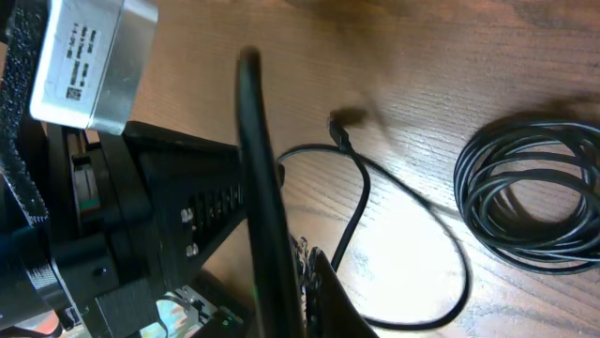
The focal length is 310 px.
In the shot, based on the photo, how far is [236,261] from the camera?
0.417m

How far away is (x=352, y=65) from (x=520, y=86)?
4.65 inches

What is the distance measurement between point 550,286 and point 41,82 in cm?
30.2

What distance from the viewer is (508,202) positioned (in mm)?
214

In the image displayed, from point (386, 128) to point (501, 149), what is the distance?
0.081 metres

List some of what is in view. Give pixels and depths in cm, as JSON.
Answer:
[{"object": "white label", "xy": [83, 39], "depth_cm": 7.9}, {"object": "silver box", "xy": [89, 61], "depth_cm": 8.2}]

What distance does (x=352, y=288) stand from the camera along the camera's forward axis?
1.040ft

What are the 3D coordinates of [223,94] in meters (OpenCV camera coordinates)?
(-0.082, -0.082, 0.341)

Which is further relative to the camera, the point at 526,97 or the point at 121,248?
the point at 526,97

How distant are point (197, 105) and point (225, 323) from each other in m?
0.291

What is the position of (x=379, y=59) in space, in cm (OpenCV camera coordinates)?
(6.4, -8.4, 23.7)

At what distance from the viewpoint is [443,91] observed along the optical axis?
0.715ft

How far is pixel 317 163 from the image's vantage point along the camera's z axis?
0.297m

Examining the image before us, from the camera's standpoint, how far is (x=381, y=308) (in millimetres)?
303

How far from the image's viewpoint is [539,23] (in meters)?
0.180

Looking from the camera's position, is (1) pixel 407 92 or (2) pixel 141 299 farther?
(1) pixel 407 92

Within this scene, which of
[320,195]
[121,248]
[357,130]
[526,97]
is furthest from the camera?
[320,195]

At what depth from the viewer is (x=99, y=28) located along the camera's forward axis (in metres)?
0.080
